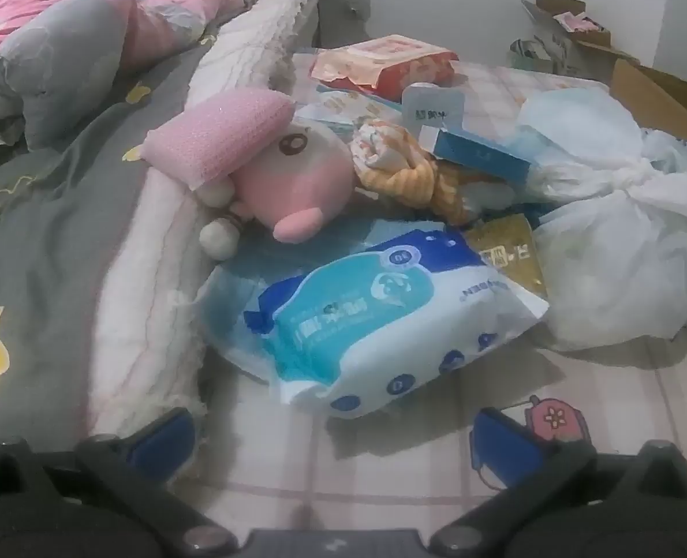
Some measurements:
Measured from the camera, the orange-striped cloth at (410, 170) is 29.4cm away.
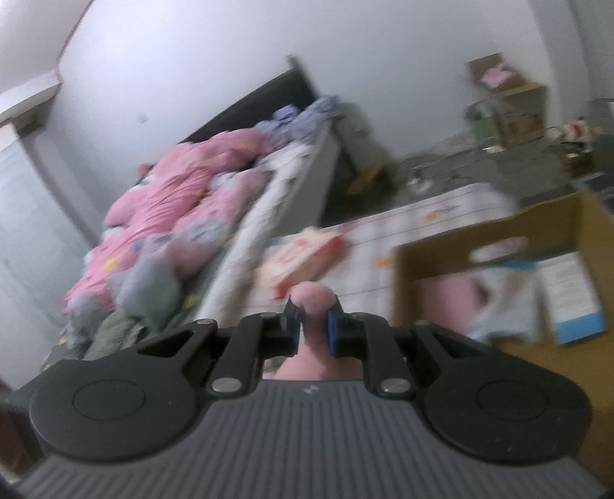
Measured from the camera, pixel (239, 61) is 166.2cm away.
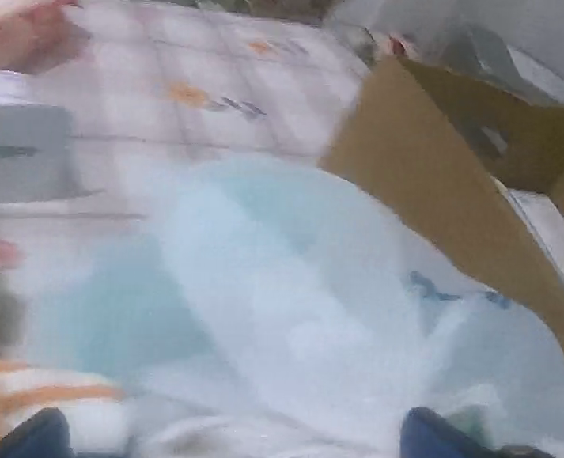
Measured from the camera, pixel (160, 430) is 18.8cm away.
